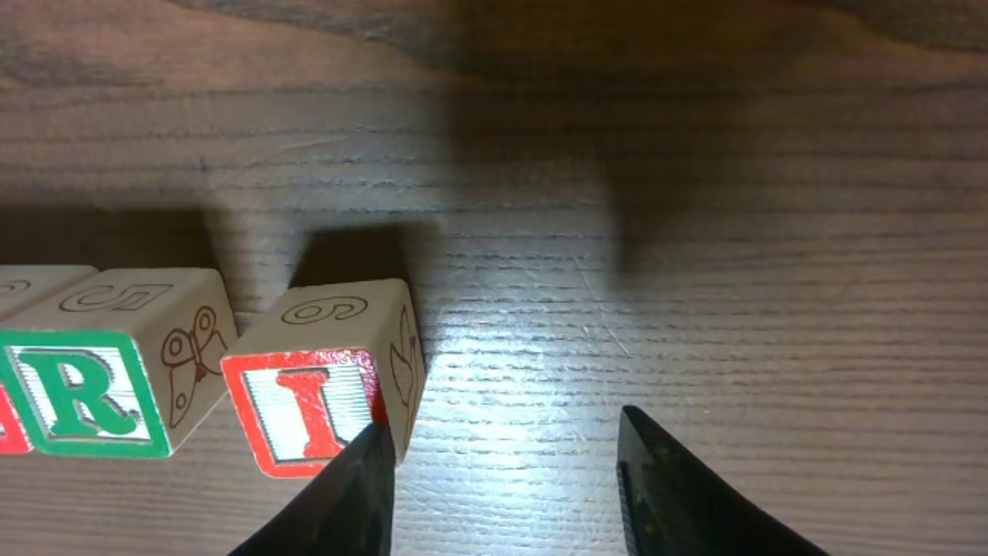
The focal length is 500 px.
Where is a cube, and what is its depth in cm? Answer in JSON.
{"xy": [115, 348], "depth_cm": 9.1}
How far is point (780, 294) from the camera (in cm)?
11.2
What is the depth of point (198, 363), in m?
0.11
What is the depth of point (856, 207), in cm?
10.4
